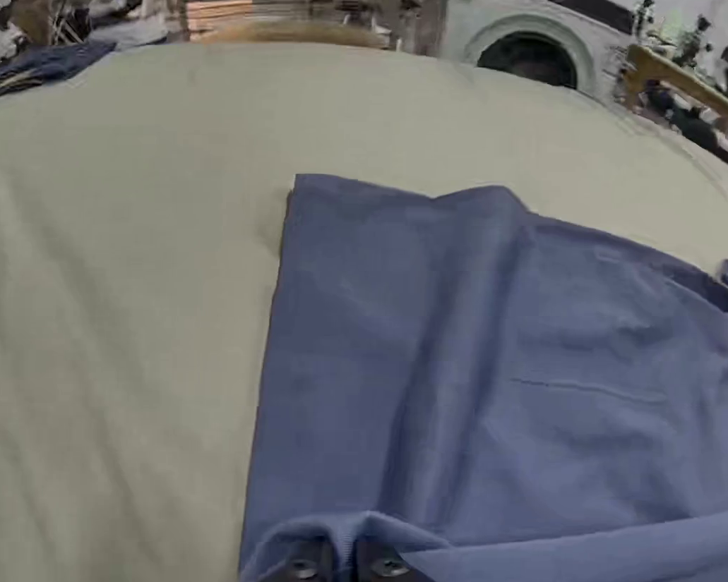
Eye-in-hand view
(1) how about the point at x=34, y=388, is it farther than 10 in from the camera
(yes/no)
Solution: No
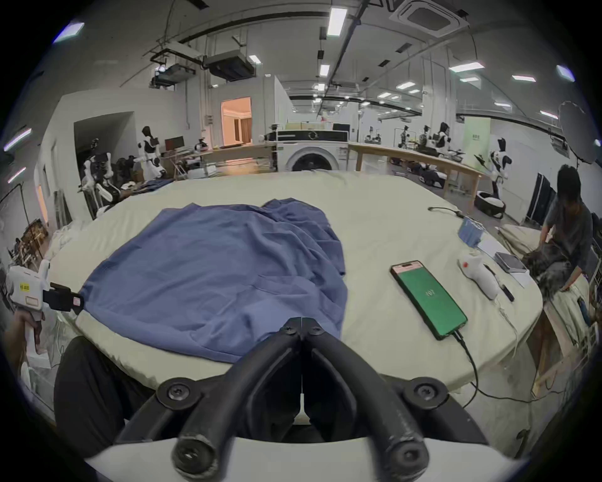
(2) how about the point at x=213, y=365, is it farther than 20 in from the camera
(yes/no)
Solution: No
